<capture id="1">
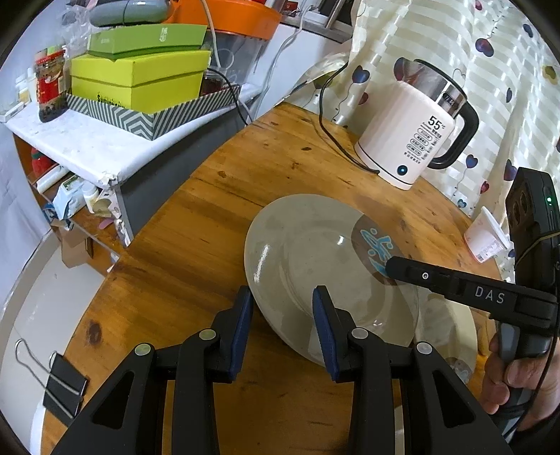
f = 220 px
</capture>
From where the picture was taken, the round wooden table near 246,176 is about 23.3 centimetres away.
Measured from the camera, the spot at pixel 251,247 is 14.0 centimetres away.
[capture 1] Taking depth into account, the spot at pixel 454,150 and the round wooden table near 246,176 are 43.5 centimetres apart.
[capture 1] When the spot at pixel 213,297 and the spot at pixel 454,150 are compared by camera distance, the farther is the spot at pixel 454,150.
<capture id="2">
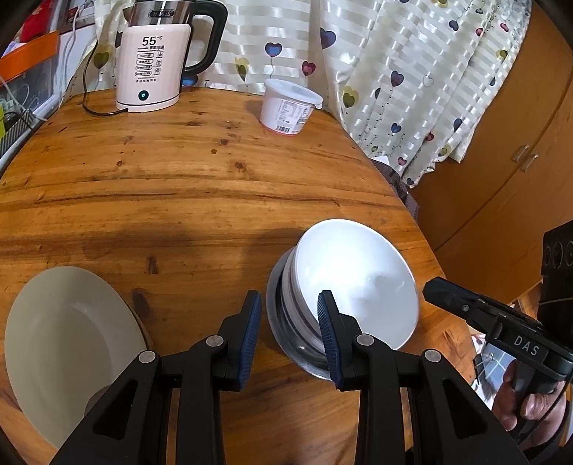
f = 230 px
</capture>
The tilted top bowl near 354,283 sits 18.5 centimetres from the camera.
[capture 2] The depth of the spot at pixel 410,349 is 21.8 centimetres.
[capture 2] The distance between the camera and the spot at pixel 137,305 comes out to 15.6 centimetres.
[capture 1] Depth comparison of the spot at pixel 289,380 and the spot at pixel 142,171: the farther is the spot at pixel 142,171.
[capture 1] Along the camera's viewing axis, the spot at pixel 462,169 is 47.6 centimetres out.
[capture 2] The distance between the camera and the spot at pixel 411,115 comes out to 73.6 centimetres.
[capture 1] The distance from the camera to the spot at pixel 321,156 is 32.5 centimetres.
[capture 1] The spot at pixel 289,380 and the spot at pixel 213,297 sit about 7.8 centimetres from each other.
